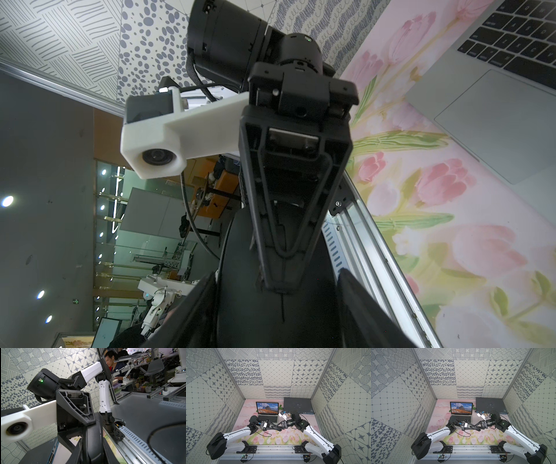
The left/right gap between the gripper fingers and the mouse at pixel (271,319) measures 0.2 cm left.
